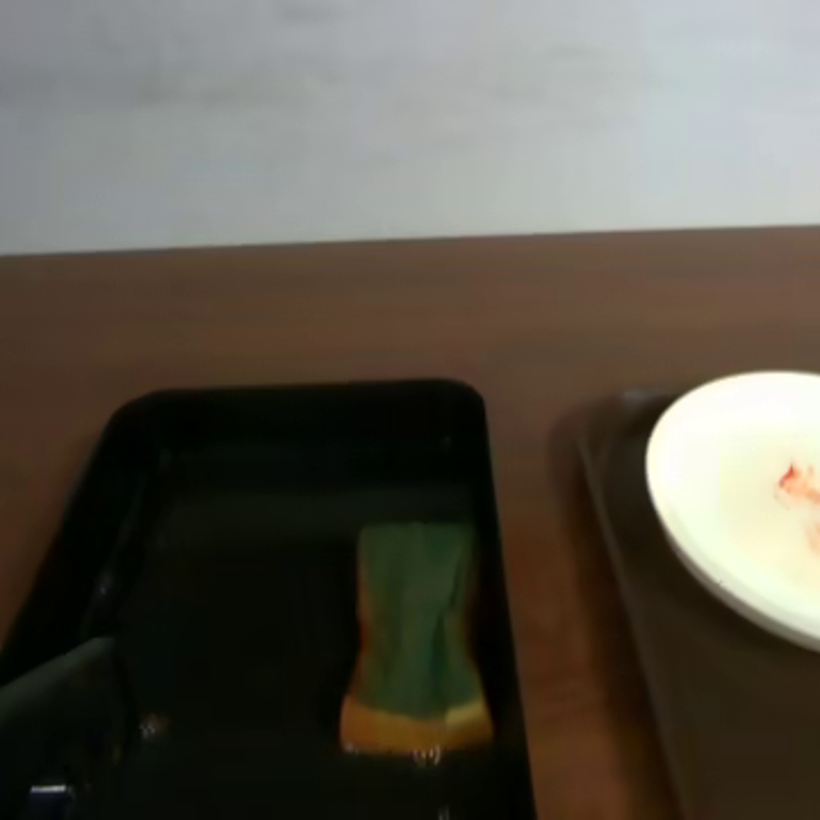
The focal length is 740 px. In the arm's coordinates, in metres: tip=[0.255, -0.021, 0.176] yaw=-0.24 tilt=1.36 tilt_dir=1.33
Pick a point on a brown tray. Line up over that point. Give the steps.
Brown tray: at (766, 755)
Where the gripper would land: below the picture
Gap right in the picture ≈ 0.106 m
Gap up in the picture ≈ 0.087 m
Picture right, in the arm's axes = (cos(yaw), sin(yaw)) = (cos(-0.24), sin(-0.24)) = (0.971, -0.238)
Picture up, in the arm's axes = (-sin(yaw), cos(yaw)) = (0.238, 0.971)
Move = gap right × picture right + gap up × picture up = 0.106 × (0.971, -0.238) + 0.087 × (0.238, 0.971) = (0.124, 0.059) m
Target = tip + move = (0.255, -0.021) + (0.124, 0.059) = (0.379, 0.038) m
Length of the move = √(0.124² + 0.059²) = 0.137 m
Lined up already (within 0.02 m)? 0.137 ≥ 0.02, so no
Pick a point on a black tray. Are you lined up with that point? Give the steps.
Black tray: at (240, 479)
Where the gripper would land: below the picture
Gap right in the picture ≈ -0.134 m
Gap up in the picture ≈ 0.228 m
Picture right, in the arm's axes = (cos(yaw), sin(yaw)) = (cos(-0.24), sin(-0.24)) = (0.971, -0.238)
Picture up, in the arm's axes = (-sin(yaw), cos(yaw)) = (0.238, 0.971)
Move = gap right × picture right + gap up × picture up = -0.134 × (0.971, -0.238) + 0.228 × (0.238, 0.971) = (-0.076, 0.253) m
Target = tip + move = (0.255, -0.021) + (-0.076, 0.253) = (0.179, 0.232) m
Length of the move = √((-0.076)² + 0.253²) = 0.264 m
Lined up (within 0.02 m)? 0.264 ≥ 0.02, so no
